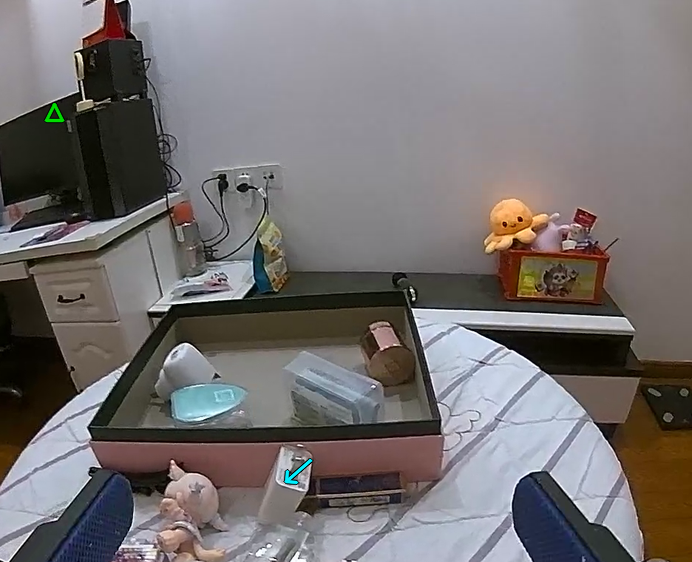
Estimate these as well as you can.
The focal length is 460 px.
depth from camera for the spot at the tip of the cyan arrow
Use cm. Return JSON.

{"answer_cm": 27.6}

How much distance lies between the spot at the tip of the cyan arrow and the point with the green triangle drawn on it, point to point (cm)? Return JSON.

{"answer_cm": 168.1}

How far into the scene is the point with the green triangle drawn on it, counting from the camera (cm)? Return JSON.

{"answer_cm": 135.7}

